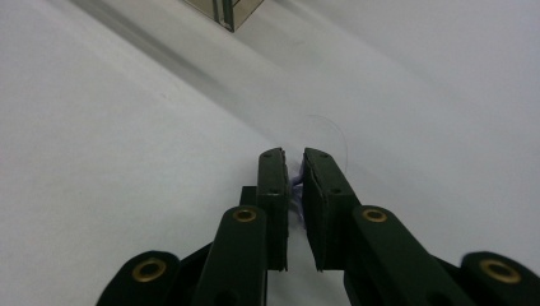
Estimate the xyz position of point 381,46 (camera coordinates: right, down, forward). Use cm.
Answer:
(6.0, -5.7, 14.7)

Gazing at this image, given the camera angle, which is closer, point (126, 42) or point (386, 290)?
point (386, 290)

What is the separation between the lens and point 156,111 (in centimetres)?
11.8

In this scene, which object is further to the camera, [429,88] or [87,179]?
[429,88]

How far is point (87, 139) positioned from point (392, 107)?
0.14 meters

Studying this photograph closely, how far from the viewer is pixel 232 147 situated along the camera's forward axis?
0.383 ft

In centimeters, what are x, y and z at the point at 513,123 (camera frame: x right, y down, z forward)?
(12.6, -1.5, 14.1)

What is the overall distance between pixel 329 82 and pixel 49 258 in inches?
5.21

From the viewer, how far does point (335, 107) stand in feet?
0.43

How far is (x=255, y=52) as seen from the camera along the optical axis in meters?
0.14

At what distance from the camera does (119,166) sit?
0.11m

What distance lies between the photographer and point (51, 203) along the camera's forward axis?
0.10 m

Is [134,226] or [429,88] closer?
[134,226]

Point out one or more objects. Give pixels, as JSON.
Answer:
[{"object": "box", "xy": [222, 12]}]

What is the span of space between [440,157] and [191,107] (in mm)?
116

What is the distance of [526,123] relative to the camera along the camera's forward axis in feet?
0.47

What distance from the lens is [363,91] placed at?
136mm

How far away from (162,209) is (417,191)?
0.11m
